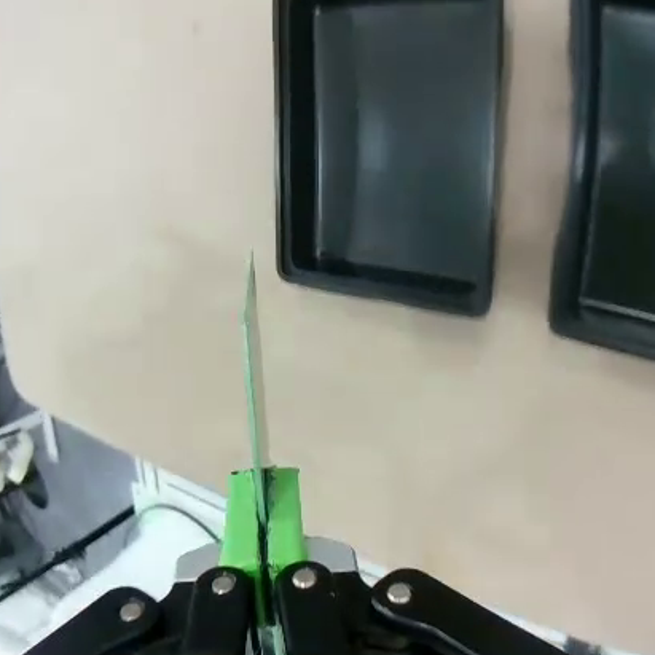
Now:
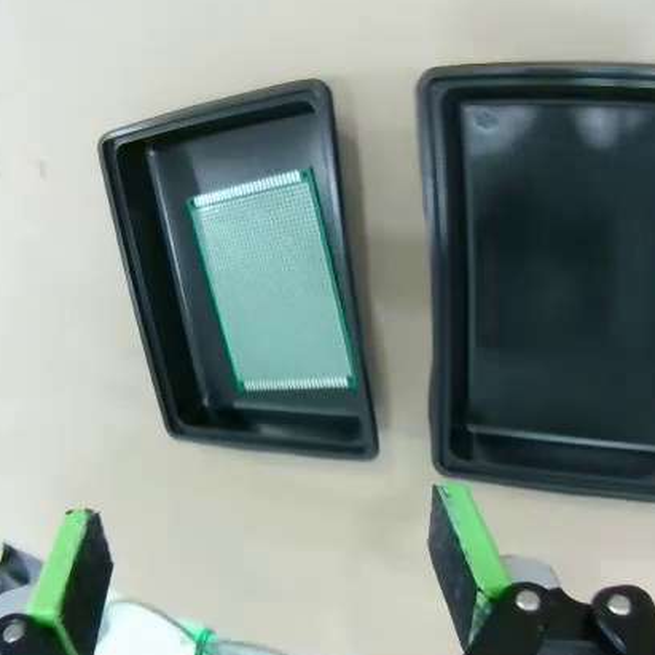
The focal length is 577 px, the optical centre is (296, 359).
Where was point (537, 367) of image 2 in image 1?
[647, 246]
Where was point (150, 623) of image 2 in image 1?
[183, 531]
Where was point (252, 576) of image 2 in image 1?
[326, 453]
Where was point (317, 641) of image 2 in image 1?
[378, 533]
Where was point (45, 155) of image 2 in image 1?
[202, 16]
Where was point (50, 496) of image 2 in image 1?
[124, 362]
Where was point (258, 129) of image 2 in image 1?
[422, 8]
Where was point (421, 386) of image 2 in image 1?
[539, 255]
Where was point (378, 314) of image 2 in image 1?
[509, 182]
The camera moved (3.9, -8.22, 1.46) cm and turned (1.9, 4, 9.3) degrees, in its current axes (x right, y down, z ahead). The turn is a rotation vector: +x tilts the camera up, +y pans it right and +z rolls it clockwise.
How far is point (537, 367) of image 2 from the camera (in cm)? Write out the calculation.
Same point in image 1: (647, 246)
Lens distortion: too large to triangulate
Depth by eye ≈ 26.2 cm
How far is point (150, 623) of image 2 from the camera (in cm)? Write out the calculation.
Same point in image 1: (183, 531)
Lens distortion: too large to triangulate
Depth by eye ≈ 75.7 cm
